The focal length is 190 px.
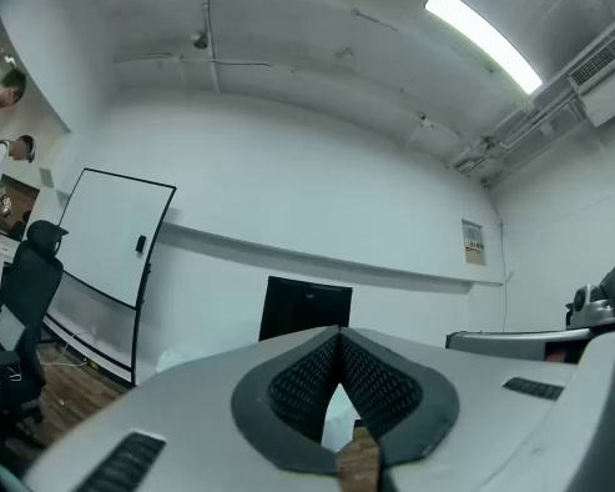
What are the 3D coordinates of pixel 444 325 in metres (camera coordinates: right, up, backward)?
(1.369, -0.851, -1.548)

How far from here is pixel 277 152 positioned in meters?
1.580

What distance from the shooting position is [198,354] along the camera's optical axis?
892mm

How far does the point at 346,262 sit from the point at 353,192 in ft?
2.064

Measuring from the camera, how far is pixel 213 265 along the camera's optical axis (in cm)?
144.9

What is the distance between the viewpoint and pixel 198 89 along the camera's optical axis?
164.9 centimetres

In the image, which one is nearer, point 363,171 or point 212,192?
point 212,192

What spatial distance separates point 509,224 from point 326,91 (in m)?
2.907

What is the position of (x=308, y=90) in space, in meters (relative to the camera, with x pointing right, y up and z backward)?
(-0.042, 1.554, -1.550)

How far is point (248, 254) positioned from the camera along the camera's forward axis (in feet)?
4.933

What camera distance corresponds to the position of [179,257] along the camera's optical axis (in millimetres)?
1422

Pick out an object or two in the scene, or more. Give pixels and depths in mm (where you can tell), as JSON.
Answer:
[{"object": "black screen", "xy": [305, 310], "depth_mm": 847}, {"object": "whiteboard", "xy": [110, 267]}]

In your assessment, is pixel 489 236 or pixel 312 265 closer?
pixel 312 265

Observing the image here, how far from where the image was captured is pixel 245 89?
1635 millimetres

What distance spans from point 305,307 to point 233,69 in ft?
7.371

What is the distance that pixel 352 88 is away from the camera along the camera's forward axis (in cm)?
135.8

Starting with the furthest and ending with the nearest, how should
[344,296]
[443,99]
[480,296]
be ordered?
[480,296] → [443,99] → [344,296]

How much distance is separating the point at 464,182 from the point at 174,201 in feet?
10.686
